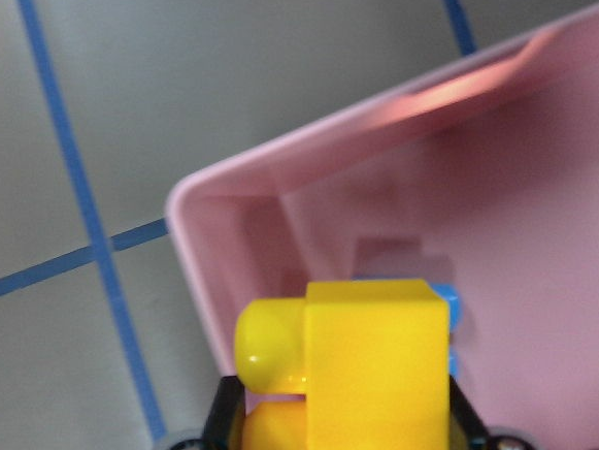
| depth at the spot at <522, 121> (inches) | 11.0 |
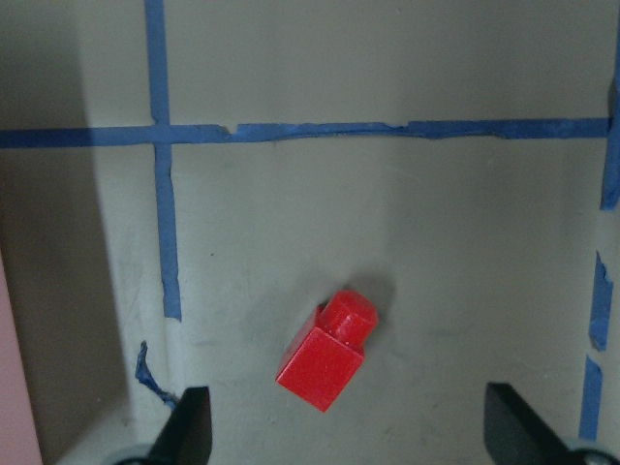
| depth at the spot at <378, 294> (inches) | 9.9 |
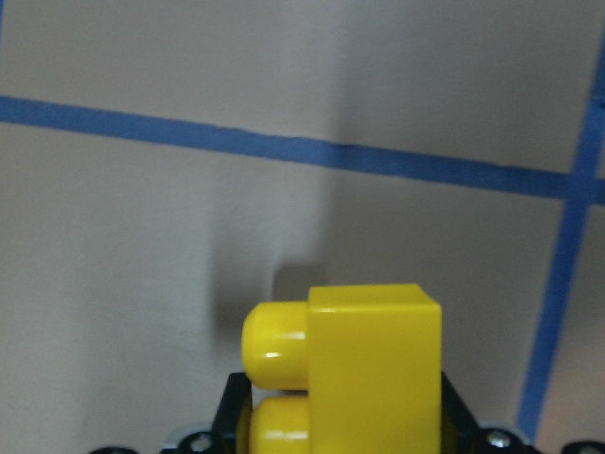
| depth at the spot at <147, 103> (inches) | 6.9 |
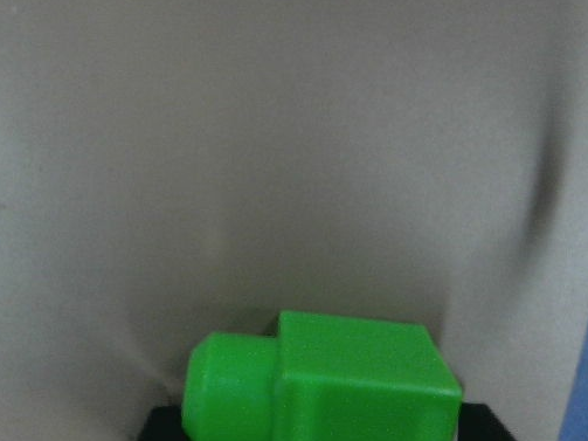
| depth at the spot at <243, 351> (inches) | 4.8 |
